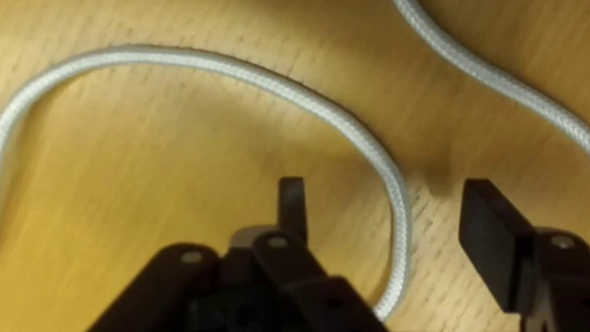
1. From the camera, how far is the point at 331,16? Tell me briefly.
Estimated at 183 mm.
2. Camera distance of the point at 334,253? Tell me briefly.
Approximately 204 mm.
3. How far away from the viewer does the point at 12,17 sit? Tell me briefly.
189 mm, roughly.
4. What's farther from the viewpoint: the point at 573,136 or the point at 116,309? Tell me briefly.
The point at 573,136 is more distant.
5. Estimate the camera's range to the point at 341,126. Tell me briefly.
189 mm, roughly.
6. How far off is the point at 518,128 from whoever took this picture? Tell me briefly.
That's 188 mm.
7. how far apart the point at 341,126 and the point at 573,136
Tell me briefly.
Around 76 mm.
